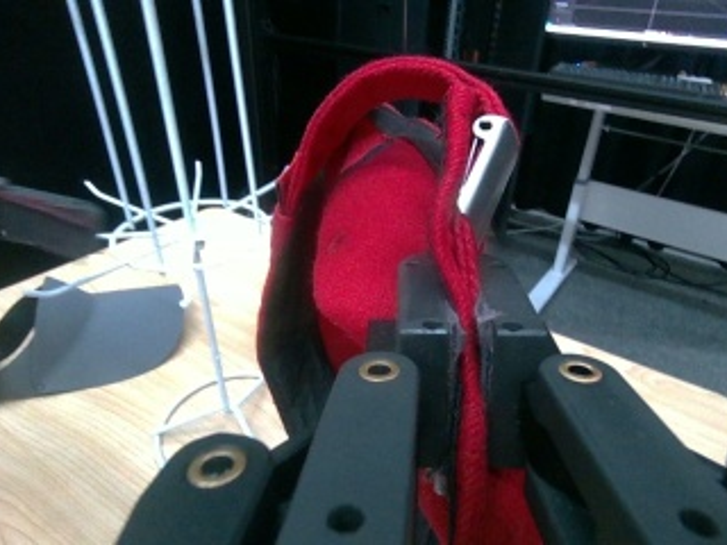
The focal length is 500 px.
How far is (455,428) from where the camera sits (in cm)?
8.2

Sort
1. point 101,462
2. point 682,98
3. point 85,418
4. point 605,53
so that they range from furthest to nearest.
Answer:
point 605,53, point 682,98, point 85,418, point 101,462

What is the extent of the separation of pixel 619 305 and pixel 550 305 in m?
0.26

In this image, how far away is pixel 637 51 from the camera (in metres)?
1.39

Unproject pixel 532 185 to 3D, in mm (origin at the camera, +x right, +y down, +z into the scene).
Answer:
(780, -402, 2216)

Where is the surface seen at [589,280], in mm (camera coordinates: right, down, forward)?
(872, 31, 1837)

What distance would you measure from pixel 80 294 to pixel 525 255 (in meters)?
1.76

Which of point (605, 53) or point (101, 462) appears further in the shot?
point (605, 53)

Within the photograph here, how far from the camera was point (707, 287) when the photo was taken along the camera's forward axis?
1.79m

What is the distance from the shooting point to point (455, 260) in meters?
0.09

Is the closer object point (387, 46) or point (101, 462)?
point (101, 462)

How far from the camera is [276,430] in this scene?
454mm

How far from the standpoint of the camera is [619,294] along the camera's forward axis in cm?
176.0

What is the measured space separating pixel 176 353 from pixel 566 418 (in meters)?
0.54

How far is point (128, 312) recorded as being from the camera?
54.2 cm

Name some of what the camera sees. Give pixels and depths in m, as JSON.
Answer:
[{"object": "red strap", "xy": [464, 296], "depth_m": 0.089}]

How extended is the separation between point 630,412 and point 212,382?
486 mm

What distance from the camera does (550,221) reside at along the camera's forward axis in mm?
2229
